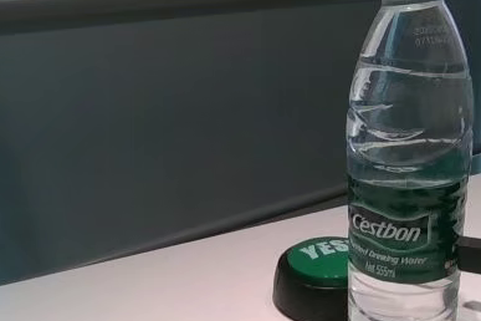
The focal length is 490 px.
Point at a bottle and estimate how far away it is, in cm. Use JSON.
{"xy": [409, 115], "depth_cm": 21.9}
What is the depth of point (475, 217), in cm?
47.9
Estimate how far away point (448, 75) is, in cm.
21.0
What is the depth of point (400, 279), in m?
0.252
